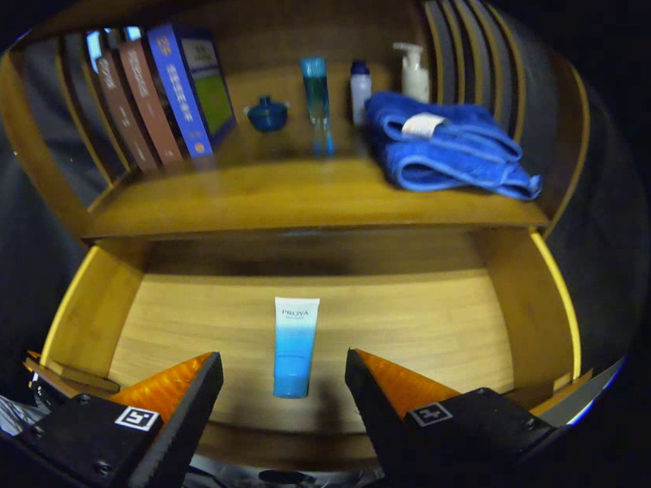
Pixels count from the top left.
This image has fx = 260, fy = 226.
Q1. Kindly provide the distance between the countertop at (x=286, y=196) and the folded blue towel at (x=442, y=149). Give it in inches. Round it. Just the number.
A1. 6

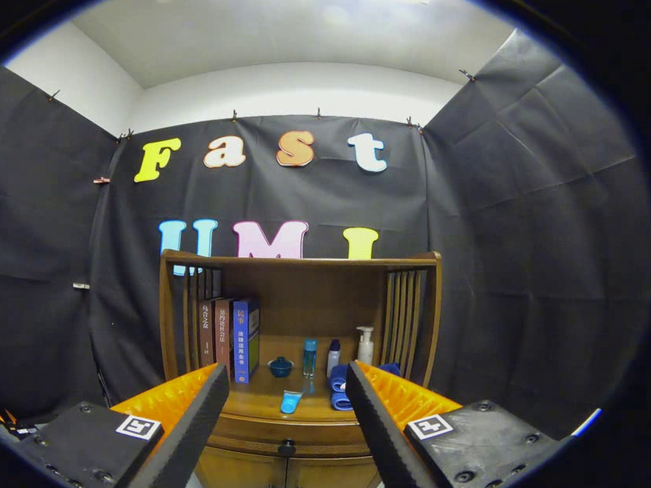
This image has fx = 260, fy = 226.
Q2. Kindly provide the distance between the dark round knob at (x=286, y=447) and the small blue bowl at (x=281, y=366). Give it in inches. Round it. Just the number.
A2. 12

